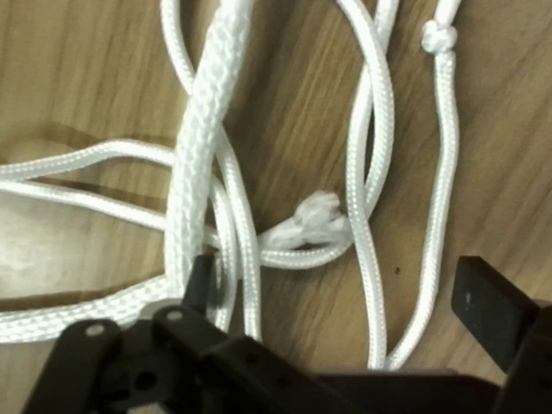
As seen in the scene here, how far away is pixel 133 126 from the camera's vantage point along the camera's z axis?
16.9cm

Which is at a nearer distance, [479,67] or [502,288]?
[502,288]

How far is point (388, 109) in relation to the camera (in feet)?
0.521

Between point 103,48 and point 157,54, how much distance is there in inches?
0.80

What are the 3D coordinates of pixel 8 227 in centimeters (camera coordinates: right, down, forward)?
(-11.3, 0.9, 18.2)

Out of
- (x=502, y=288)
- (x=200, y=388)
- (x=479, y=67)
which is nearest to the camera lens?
(x=200, y=388)

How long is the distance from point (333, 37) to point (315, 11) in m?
0.011

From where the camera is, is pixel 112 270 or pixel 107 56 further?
pixel 112 270

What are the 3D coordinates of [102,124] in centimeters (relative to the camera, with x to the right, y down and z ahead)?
(-6.7, -3.2, 16.9)

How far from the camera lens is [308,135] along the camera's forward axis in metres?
0.168

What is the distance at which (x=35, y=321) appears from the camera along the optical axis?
7.23 inches

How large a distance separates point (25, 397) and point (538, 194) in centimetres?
23.8

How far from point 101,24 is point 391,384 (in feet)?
0.494

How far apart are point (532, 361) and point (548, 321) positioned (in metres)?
0.029

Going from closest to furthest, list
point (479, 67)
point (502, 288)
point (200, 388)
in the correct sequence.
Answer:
point (200, 388) → point (502, 288) → point (479, 67)

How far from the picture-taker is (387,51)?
160 mm

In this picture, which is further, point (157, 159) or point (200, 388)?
point (157, 159)

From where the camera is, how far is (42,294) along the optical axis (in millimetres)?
190

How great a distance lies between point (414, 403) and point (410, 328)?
0.098m

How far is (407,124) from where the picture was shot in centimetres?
16.6

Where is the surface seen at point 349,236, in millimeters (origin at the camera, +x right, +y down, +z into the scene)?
(28, 11, 170)

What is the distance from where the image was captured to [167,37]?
154 mm

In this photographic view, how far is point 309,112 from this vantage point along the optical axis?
0.543 feet
